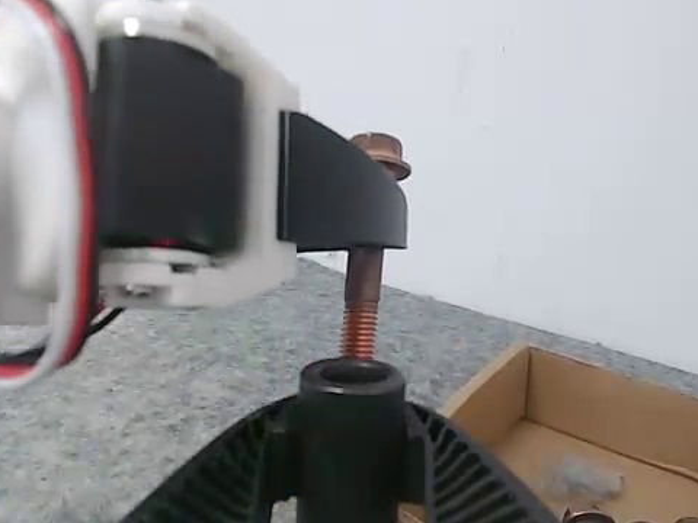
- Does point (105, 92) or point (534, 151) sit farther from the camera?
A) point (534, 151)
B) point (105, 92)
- A
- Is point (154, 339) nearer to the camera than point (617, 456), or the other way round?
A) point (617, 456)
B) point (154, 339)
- A
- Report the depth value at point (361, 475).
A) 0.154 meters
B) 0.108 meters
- B
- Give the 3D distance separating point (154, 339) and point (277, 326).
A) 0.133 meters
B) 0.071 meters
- B
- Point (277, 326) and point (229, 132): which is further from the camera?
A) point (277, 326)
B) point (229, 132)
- A
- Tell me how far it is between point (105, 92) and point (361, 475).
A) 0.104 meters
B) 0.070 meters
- B
